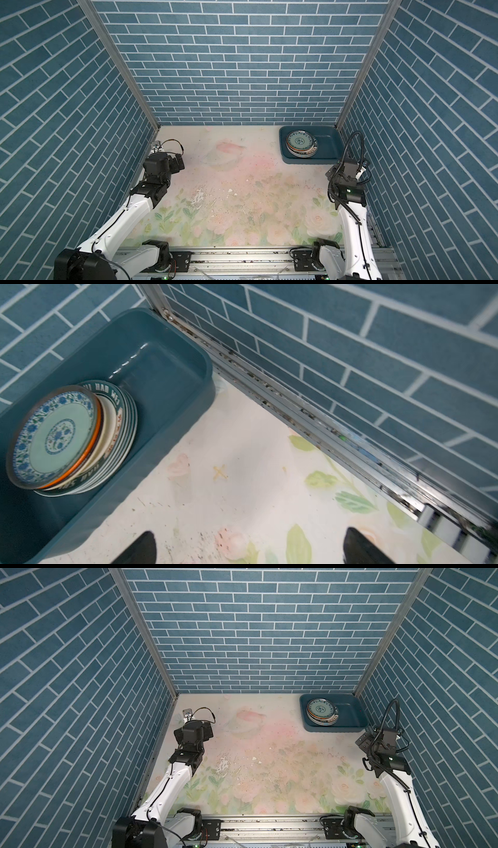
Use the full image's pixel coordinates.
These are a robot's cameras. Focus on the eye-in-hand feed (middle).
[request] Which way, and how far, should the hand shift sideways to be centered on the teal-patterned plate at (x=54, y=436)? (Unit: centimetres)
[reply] I need to move sideways to line up with the teal-patterned plate at (x=54, y=436), and the move is 29.9 centimetres to the left.
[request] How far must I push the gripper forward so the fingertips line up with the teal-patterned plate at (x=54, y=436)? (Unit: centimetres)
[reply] The gripper's remaining advance to be level with the teal-patterned plate at (x=54, y=436) is 21.7 centimetres.
